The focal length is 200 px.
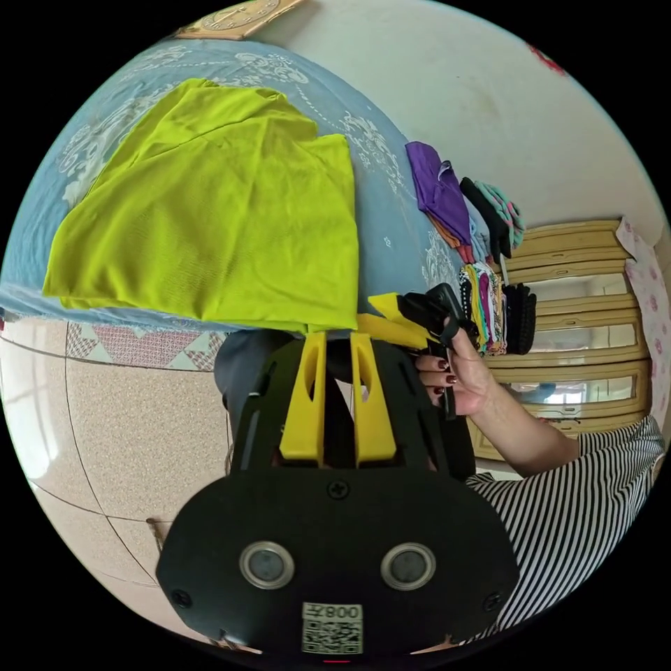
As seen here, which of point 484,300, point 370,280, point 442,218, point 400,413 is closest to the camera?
point 400,413

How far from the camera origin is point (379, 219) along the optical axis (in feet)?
1.276

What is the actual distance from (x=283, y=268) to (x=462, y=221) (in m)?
0.919

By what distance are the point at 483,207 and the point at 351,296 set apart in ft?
3.695

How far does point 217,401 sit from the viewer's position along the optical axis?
0.667 metres

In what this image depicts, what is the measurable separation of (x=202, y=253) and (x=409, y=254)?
0.480m

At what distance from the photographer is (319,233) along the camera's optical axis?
22.1 centimetres

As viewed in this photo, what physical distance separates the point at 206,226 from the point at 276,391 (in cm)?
16.8

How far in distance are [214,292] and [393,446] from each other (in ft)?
0.607

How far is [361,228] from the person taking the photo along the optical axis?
0.342 metres

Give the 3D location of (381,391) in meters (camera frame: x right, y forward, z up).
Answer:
(0.019, 0.083, -0.022)

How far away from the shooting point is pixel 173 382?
0.554m

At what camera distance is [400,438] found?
0.213ft

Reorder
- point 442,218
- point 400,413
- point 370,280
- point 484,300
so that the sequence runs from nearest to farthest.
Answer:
1. point 400,413
2. point 370,280
3. point 442,218
4. point 484,300

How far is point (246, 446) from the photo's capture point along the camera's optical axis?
6.1cm

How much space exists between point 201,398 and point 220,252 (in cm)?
69.8

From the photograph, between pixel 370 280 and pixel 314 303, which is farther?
pixel 370 280

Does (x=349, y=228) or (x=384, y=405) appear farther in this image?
(x=349, y=228)

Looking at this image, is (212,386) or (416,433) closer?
(416,433)

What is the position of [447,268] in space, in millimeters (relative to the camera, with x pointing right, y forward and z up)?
(475, 735, 311)

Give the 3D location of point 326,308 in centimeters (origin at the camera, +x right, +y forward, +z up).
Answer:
(-1.3, 22.6, 3.8)

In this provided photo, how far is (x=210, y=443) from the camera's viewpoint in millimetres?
623

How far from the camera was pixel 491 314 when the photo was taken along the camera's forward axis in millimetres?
785
